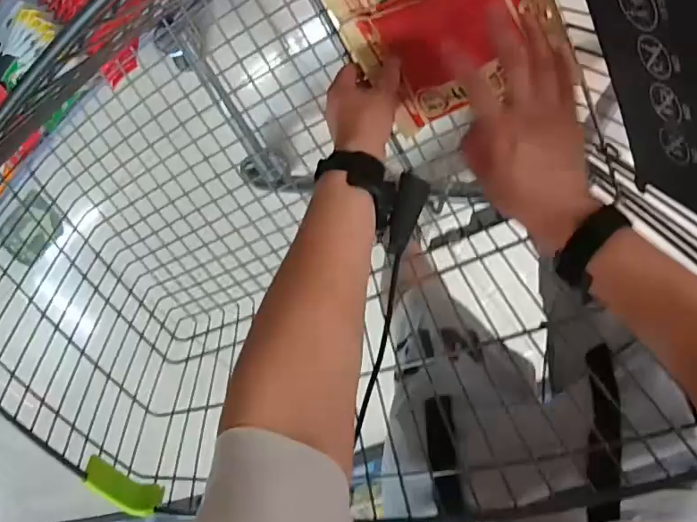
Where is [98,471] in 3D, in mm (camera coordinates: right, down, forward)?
(-295, 250, 564)

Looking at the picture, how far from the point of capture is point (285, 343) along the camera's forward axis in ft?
1.164

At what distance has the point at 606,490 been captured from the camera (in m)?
0.438

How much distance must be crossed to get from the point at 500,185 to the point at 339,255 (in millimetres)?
131

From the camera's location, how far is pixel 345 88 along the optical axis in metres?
0.516

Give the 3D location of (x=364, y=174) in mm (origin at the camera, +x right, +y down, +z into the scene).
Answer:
(13, -72, 455)

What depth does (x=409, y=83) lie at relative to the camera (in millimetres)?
539

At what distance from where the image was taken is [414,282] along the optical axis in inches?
26.26

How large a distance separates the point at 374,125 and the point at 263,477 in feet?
1.046

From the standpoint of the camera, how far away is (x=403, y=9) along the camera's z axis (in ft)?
1.600

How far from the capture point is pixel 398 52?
0.517 meters

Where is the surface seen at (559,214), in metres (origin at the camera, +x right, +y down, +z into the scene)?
(0.149, -0.032, 0.371)

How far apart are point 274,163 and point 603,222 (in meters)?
0.403

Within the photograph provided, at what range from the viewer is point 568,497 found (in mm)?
453

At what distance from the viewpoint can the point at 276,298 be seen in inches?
15.19
